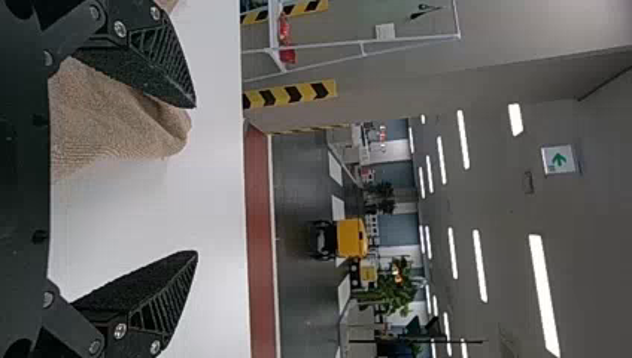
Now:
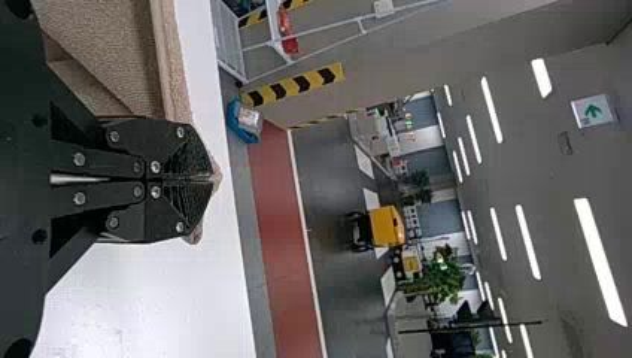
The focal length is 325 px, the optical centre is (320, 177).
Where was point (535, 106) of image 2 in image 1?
[505, 142]
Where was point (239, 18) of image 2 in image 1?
hidden
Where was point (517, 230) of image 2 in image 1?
[471, 253]
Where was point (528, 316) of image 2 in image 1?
[470, 336]
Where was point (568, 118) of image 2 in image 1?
[535, 160]
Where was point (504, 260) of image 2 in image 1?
[455, 278]
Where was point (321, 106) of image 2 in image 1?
[307, 118]
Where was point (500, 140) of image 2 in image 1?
[466, 167]
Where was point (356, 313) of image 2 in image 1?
[312, 323]
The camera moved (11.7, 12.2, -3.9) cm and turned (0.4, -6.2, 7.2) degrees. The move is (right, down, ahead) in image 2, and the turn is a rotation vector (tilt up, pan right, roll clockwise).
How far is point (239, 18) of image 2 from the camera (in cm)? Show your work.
Same point in image 1: hidden, so can't triangulate
Depth by eye: about 253.4 cm
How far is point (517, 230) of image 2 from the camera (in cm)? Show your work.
Same point in image 1: (471, 253)
Lens distortion: small
With the camera's turn undone = (471, 253) rotated by (-0.4, 6.2, -7.2) degrees = (526, 237)
Parallax in x = 526 - 517 = 9 px, too small to triangulate
Depth by eye: about 600.6 cm
